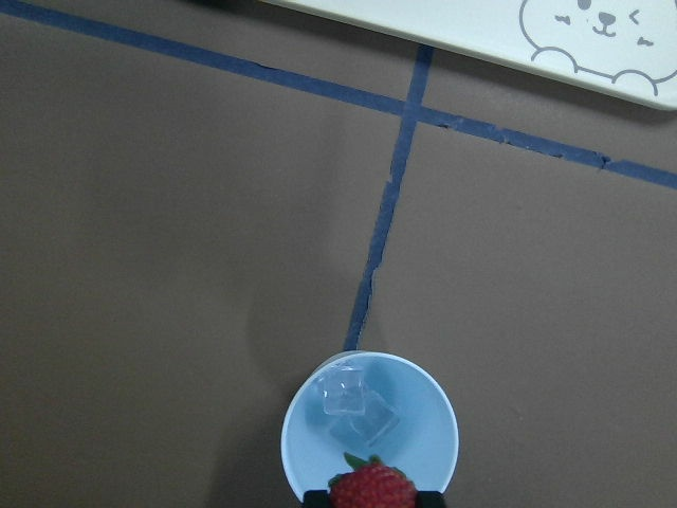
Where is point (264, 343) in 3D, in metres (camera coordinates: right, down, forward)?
(-0.044, 0.052, 0.294)

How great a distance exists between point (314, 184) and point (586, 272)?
17.8 cm

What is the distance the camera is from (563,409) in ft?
0.990

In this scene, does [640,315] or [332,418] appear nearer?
[332,418]

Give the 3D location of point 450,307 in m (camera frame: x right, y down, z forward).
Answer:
(0.068, 0.031, 0.302)

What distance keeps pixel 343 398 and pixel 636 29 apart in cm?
30.0

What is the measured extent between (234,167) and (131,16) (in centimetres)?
11.3

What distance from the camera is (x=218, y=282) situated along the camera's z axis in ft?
0.968

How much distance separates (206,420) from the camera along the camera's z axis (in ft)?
0.951

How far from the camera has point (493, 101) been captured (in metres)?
0.310

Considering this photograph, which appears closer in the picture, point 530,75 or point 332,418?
point 332,418

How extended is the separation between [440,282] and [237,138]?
152mm

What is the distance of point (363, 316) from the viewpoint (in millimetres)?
298

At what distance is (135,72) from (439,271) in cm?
22.2

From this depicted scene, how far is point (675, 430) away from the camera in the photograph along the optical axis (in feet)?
0.999

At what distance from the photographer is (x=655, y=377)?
30.6 cm

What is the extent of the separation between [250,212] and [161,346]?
9.5cm

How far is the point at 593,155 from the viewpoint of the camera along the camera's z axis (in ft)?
1.022

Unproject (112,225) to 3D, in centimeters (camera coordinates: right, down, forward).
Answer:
(-13.5, -1.8, 29.4)

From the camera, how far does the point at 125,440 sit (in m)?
0.287
